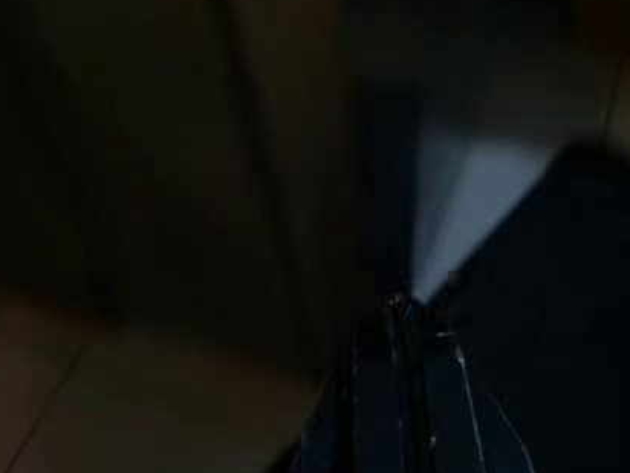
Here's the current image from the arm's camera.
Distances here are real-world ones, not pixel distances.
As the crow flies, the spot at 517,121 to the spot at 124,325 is 65 centimeters.
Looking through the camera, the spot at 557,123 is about 92 centimeters away.
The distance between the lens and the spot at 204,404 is 80 centimeters.
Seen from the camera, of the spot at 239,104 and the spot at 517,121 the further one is the spot at 517,121.
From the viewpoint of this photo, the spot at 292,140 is 37 centimeters away.
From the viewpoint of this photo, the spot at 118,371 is 83 centimeters away.
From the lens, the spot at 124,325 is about 86 centimeters away.
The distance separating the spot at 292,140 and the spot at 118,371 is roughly 57 centimeters.
